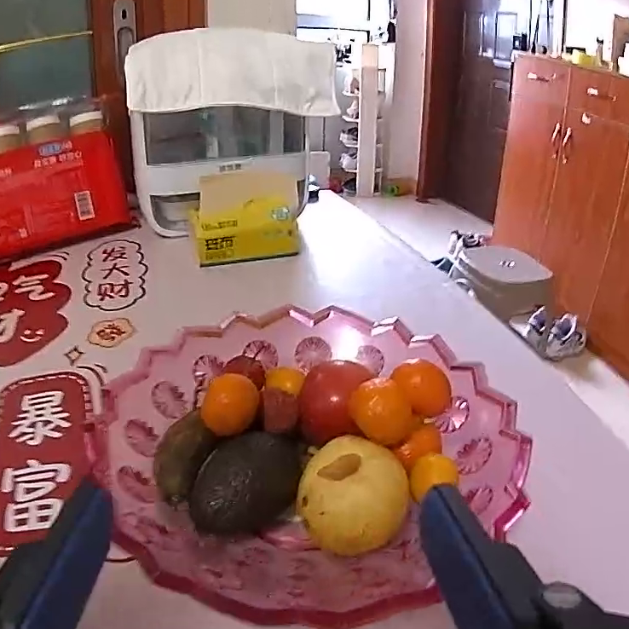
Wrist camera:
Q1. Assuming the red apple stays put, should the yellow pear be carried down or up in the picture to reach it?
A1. Up.

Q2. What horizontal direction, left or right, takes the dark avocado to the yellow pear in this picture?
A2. Right.

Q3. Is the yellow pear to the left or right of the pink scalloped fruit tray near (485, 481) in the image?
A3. Left.

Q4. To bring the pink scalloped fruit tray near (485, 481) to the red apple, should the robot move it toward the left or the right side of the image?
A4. Left.

